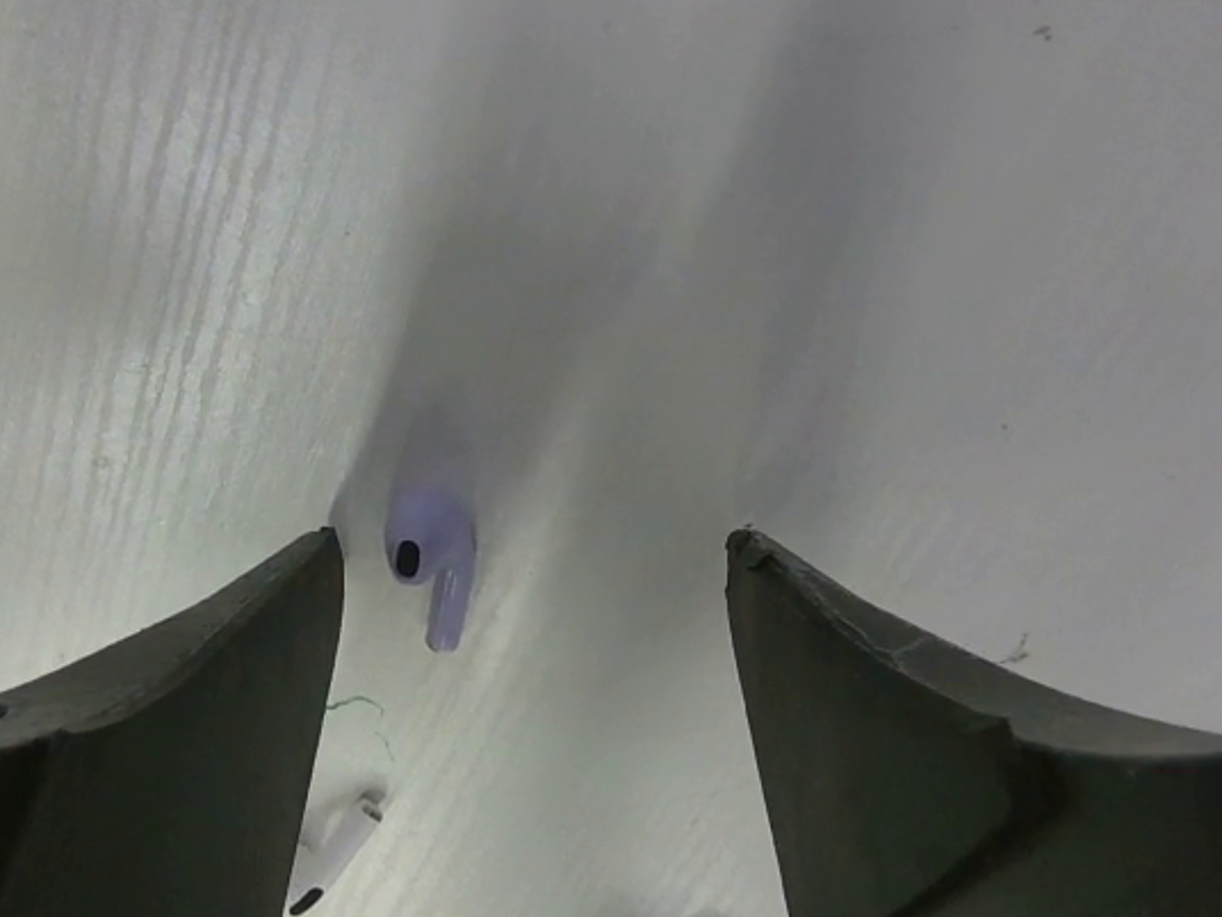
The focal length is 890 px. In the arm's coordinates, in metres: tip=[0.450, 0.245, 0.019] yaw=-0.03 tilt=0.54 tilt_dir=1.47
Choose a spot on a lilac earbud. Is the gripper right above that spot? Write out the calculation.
Lilac earbud: at (427, 553)
Spot straight below the gripper: (533, 538)
Offset right in the picture ≈ -0.018 m
Offset up in the picture ≈ -0.003 m
Picture right, in the arm's axes = (cos(yaw), sin(yaw)) = (cos(-0.03), sin(-0.03)) = (1.000, -0.030)
Picture up, in the arm's axes = (-sin(yaw), cos(yaw)) = (0.030, 1.000)
Move = offset right × picture right + offset up × picture up = -0.018 × (1.000, -0.030) + (-0.003) × (0.030, 1.000) = (-0.018, -0.002) m
New position = tip + move = (0.450, 0.245) + (-0.018, -0.002) = (0.432, 0.243) m
Length of the move = √((-0.018)² + (-0.002)²) = 0.018 m
Lined up (within 0.02 m)? 0.018 < 0.02, so yes
